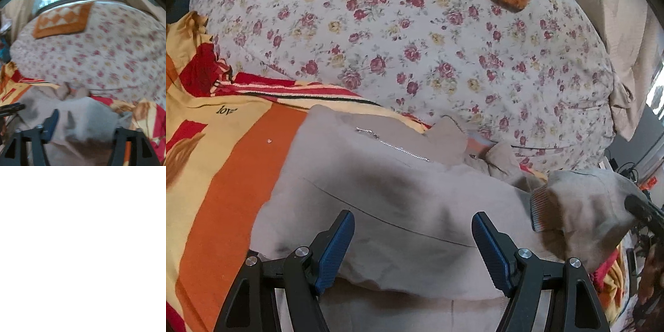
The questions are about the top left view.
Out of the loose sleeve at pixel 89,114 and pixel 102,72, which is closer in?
the loose sleeve at pixel 89,114
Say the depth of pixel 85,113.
245 mm
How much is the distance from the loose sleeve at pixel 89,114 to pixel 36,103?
208 mm
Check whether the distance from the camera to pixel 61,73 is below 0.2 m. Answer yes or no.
no
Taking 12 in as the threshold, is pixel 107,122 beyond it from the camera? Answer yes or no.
no
